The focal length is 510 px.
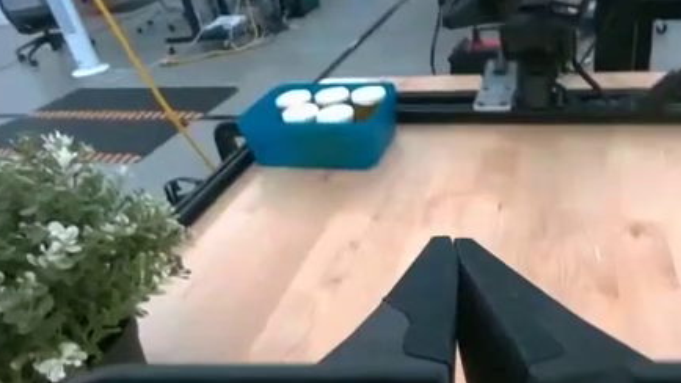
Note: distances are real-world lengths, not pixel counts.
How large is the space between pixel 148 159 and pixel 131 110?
0.82 m

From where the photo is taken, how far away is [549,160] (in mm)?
561

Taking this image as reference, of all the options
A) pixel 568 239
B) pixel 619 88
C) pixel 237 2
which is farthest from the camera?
pixel 237 2

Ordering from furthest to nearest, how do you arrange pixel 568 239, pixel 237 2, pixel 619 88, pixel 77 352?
1. pixel 237 2
2. pixel 619 88
3. pixel 568 239
4. pixel 77 352

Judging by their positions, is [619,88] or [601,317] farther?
[619,88]

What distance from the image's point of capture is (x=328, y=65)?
346.5cm

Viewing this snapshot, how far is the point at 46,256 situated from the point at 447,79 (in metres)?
0.66

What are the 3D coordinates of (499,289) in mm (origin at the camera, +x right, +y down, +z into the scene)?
(25, 15, 78)

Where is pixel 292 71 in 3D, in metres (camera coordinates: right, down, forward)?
(-0.314, -0.819, 3.506)

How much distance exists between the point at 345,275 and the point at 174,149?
252.7cm

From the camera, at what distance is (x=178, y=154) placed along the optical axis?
2.76m

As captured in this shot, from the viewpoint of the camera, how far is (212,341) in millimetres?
437

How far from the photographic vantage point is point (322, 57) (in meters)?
3.67

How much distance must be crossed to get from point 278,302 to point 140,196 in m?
0.16

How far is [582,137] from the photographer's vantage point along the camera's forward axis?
59.0cm

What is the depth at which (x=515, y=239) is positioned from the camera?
0.46 metres

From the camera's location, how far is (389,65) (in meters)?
3.18

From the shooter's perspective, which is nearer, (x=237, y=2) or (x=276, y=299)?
(x=276, y=299)

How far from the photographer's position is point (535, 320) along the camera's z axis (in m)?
0.07

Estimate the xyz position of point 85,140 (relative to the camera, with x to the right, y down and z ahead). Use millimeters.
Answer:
(-1467, -302, 3158)

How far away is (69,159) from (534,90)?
52.9cm

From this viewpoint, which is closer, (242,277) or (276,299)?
(276,299)

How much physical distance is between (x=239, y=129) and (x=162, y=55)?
397.9cm
